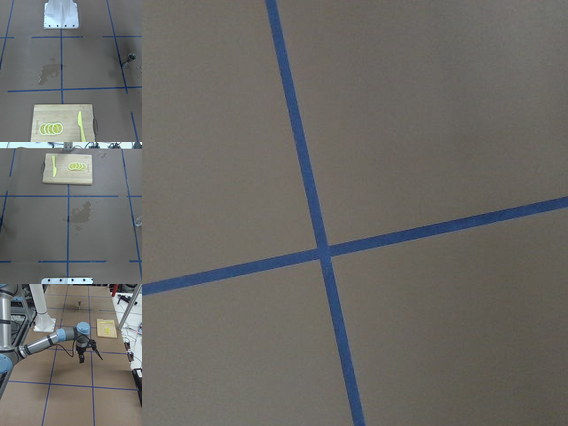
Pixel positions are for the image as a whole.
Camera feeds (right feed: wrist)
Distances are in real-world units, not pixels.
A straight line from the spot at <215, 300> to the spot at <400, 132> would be 22.5 centimetres long.
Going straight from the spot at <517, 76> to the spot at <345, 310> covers 26.8 centimetres.
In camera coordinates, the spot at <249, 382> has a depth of 36.3 centimetres.
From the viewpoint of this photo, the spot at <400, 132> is 37.8 centimetres away.
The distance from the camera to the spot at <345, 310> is 36.8 centimetres.
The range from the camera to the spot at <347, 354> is 36.5 centimetres.
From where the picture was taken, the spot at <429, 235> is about 37.3 centimetres away.
